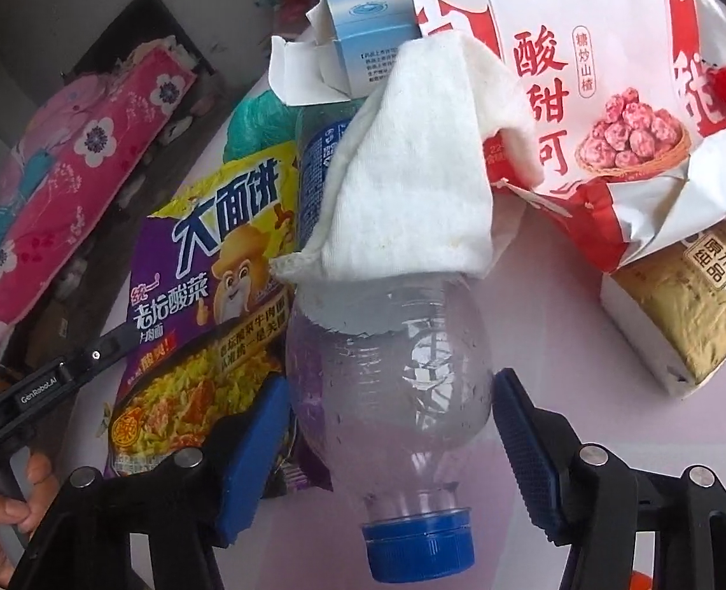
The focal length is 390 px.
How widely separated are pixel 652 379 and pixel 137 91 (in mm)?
2465

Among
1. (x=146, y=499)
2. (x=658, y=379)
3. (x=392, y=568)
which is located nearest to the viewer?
(x=146, y=499)

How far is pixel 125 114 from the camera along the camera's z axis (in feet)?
5.62

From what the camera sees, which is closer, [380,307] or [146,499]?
[146,499]

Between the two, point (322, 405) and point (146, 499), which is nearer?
point (146, 499)

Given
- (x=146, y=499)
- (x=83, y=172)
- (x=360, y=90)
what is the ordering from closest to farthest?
(x=146, y=499) → (x=360, y=90) → (x=83, y=172)

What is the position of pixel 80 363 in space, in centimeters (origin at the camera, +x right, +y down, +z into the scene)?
(-22.4, 5.5, 24.5)

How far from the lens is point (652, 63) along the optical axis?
0.14 metres

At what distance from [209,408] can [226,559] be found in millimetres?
85

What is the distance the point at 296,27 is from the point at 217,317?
1.73 m

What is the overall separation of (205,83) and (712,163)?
239.0 centimetres

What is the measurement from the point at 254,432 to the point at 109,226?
2.08 m

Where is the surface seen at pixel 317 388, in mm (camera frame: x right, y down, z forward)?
(-13, 27, 109)

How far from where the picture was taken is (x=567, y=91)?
150 millimetres

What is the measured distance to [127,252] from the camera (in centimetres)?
165.2

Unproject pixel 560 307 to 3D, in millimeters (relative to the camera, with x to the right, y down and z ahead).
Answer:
(86, 6, 155)

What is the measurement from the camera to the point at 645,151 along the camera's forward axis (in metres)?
0.15

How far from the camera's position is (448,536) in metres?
0.09

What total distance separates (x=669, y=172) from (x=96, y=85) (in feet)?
8.92

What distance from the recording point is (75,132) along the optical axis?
161.7 centimetres

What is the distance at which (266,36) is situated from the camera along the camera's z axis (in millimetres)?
1623

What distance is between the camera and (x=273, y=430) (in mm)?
102

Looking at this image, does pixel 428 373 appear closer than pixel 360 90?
Yes
